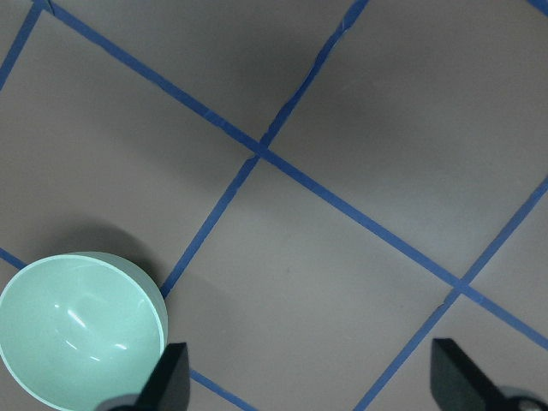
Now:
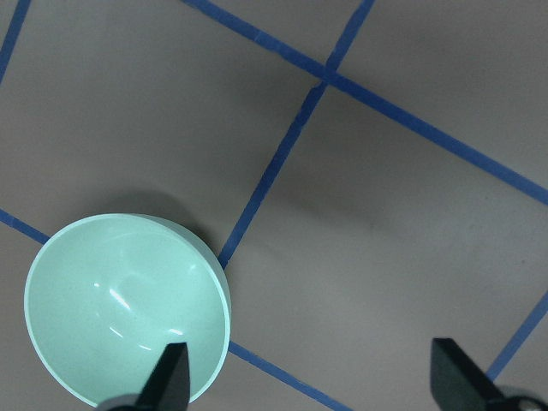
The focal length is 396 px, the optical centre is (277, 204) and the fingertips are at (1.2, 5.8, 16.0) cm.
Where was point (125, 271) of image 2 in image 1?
[81, 294]
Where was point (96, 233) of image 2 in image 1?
[57, 266]
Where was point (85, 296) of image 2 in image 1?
[46, 314]
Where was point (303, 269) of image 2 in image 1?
[232, 299]
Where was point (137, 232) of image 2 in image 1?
[92, 265]
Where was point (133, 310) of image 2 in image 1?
[86, 326]
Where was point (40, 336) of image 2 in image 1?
[6, 347]
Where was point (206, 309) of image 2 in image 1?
[148, 328]
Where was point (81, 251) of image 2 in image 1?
[45, 278]
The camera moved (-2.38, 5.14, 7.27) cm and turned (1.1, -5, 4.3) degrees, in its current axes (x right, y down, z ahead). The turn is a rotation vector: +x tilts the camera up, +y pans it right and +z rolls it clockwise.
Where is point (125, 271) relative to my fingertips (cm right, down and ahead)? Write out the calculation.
In image 1: (81, 294)
Lens distortion: small
Without the rotation = (81, 294) rotated by (-1.1, 5, -4.3) degrees = (129, 311)
Parallax in y = 311 - 271 = 40 px
Pixels from centre = 311 - 204 = 107 px
Depth = (focal length * move down - pixels from centre * move ahead) / parallax = (396 * 5.14 - 107 * 7.27) / 40 = (2035.44 - 777.89) / 40 = 1257.55 / 40 = 31.4 cm
Right of the camera = (x - centre x) * depth / focal length = (125 - 277) * 31.4 / 396 = -12.1 cm
Down from the camera = (y - centre y) * depth / focal length = (271 - 204) * 31.4 / 396 = 5.3 cm
From the fingertips = (right, down, depth) - fingertips = (-12.1, 5.3, 31.4) - (1.2, 5.8, 16.0) = (-13.3, -0.5, 15.4) cm
Between the fingers? no
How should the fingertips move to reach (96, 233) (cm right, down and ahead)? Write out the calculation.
In image 1: (57, 266)
Lens distortion: small
Without the rotation = (57, 266) rotated by (-1.1, 5, -4.3) degrees = (105, 285)
Parallax in y = 285 - 233 = 52 px
Pixels from centre = 285 - 204 = 81 px
Depth = (focal length * move down - pixels from centre * move ahead) / parallax = (396 * 5.14 - 81 * 7.27) / 52 = (2035.44 - 588.87) / 52 = 1446.57 / 52 = 27.8 cm
Right of the camera = (x - centre x) * depth / focal length = (96 - 277) * 27.8 / 396 = -12.7 cm
Down from the camera = (y - centre y) * depth / focal length = (233 - 204) * 27.8 / 396 = 2.0 cm
From the fingertips = (right, down, depth) - fingertips = (-12.7, 2.0, 27.8) - (1.2, 5.8, 16.0) = (-13.9, -3.8, 11.8) cm
Between the fingers? no
